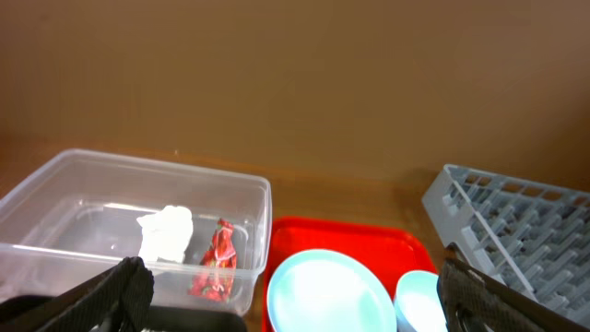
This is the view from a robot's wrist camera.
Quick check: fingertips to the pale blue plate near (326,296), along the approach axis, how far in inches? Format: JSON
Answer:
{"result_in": 9.6}
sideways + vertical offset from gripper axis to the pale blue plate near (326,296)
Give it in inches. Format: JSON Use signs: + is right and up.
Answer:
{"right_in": 1.8, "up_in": -11.7}
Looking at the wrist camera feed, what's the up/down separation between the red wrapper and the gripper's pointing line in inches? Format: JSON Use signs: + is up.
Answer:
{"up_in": -8.2}
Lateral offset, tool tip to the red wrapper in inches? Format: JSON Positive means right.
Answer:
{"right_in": -3.9}
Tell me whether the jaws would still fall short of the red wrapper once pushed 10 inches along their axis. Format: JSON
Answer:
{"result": false}
